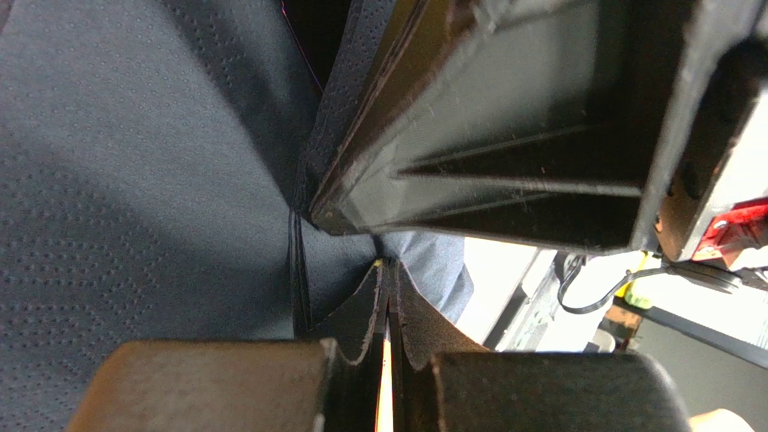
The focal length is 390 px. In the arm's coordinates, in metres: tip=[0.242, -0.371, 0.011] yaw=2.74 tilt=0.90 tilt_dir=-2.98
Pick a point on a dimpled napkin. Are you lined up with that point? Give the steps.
Dimpled napkin: pixel (135, 180)
Going straight down, the gripper lands at: (379, 265)
Gap right in the picture ≈ -0.073 m
Gap up in the picture ≈ 0.055 m
Picture right, in the arm's axes = (cos(yaw), sin(yaw)) = (cos(2.74), sin(2.74)) = (-0.920, 0.391)
Picture up, in the arm's axes = (-sin(yaw), cos(yaw)) = (-0.391, -0.920)
Move = gap right × picture right + gap up × picture up = -0.073 × (-0.920, 0.391) + 0.055 × (-0.391, -0.920) = (0.046, -0.079) m
Goal = tip + move = (0.242, -0.371) + (0.046, -0.079) = (0.288, -0.450) m
Length of the move = √(0.046² + (-0.079)²) = 0.091 m
Lined up (within 0.02 m)? 0.091 ≥ 0.02, so no
